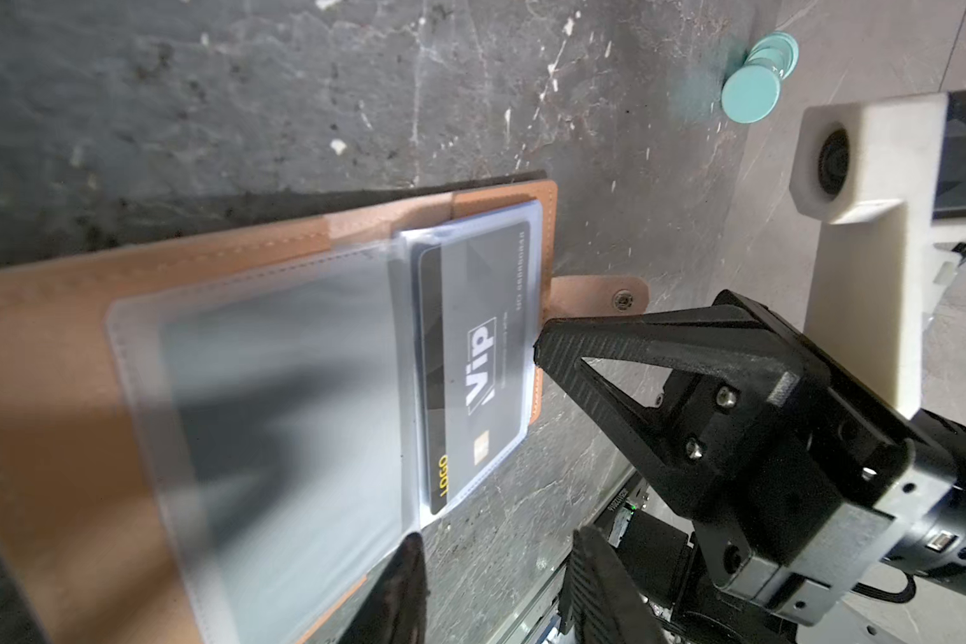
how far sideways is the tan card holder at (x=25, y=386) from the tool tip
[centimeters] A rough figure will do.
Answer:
7 to the left
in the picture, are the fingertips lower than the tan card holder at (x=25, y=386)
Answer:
yes
